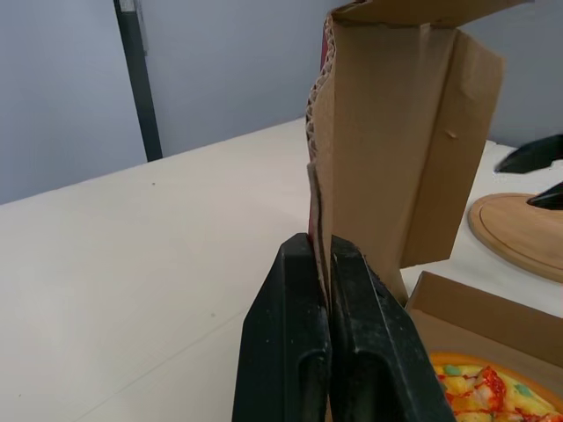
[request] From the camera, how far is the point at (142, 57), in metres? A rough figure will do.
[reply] 0.81
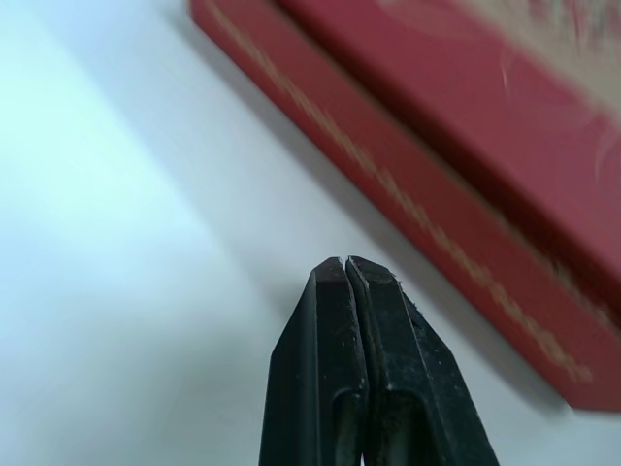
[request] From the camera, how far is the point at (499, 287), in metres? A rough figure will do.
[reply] 0.11
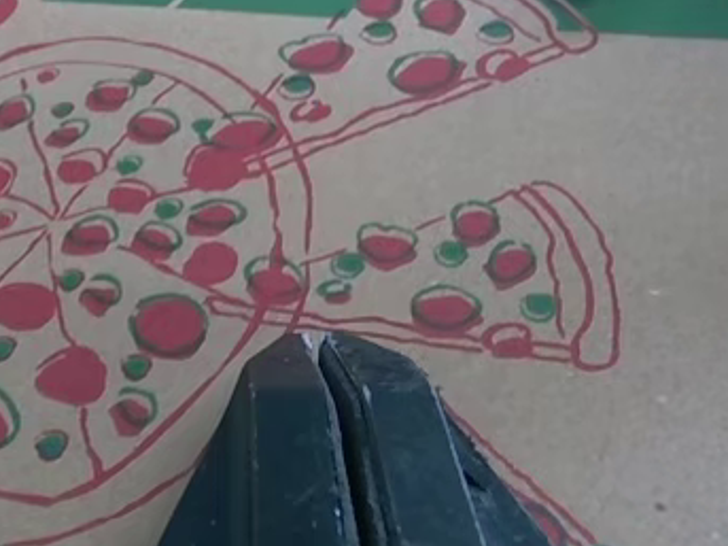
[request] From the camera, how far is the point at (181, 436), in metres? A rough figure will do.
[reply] 0.10
